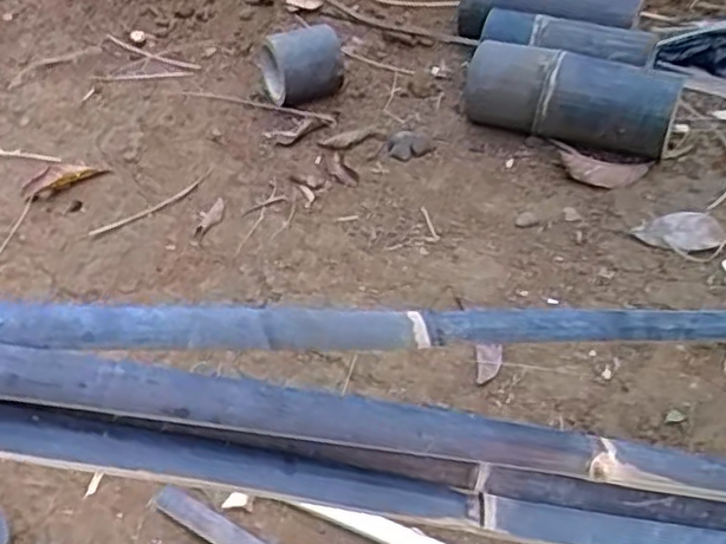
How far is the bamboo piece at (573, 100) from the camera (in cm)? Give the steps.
Edges: (465, 74), (673, 120)
True size ≈ 25.9 cm
Apparent size = sqrt((673 - 465)^2 + (120 - 74)^2) = 213 px
Focal length ≈ 750 px
Distance from the camera = focal length * true size / apparent size = 750 * 25.9 / 213 = 91.2 cm
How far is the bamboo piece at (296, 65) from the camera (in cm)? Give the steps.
Edges: (259, 65), (344, 65)
True size ≈ 11.8 cm
Apparent size = 344 - 259 = 85 px
Distance from the camera = focal length * true size / apparent size = 750 * 11.8 / 85 = 104.1 cm
